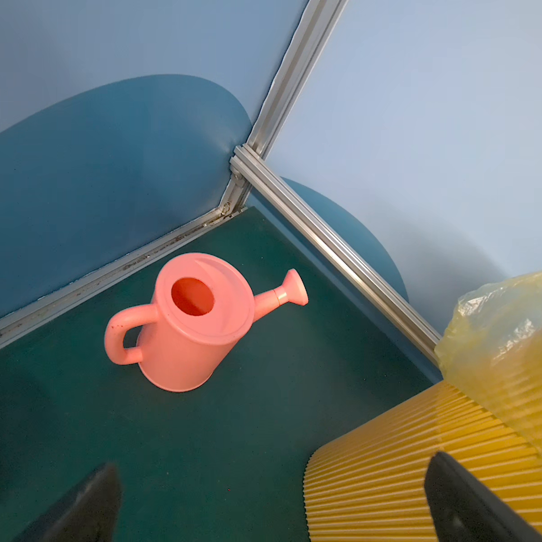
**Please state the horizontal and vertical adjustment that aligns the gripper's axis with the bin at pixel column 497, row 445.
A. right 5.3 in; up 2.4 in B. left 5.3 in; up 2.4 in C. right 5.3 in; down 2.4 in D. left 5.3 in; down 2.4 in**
C

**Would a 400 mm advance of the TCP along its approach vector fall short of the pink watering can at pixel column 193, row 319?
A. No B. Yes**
A

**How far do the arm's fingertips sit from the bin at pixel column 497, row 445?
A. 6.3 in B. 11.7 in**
A

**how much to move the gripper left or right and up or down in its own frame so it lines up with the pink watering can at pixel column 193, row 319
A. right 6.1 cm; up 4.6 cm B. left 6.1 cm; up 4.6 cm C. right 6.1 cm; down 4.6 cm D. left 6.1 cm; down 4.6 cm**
D

